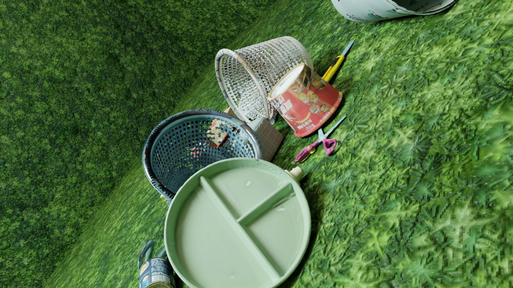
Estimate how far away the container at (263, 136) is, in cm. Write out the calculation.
Edge pixels: (246, 124), (277, 149)
Actual size across the line of sight ≈ 9.6 cm
Size in the image = sqrt((277 - 246)^2 + (149 - 124)^2) = 40 px
Focal length ≈ 370 px
Distance = focal length * actual size / size in the image = 370 * 9.6 / 40 = 88.8 cm
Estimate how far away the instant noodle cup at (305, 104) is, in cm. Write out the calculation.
Edge pixels: (296, 136), (341, 92)
Actual size across the line of sight ≈ 13.7 cm
Size in the image = sqrt((341 - 296)^2 + (136 - 92)^2) = 63 px
Distance = focal length * actual size / size in the image = 370 * 13.7 / 63 = 80.5 cm
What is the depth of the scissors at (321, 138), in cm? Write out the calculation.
Edge pixels: (295, 162), (346, 116)
Actual size across the line of sight ≈ 13.3 cm
Size in the image = sqrt((346 - 295)^2 + (162 - 116)^2) = 69 px
Distance = focal length * actual size / size in the image = 370 * 13.3 / 69 = 71.3 cm
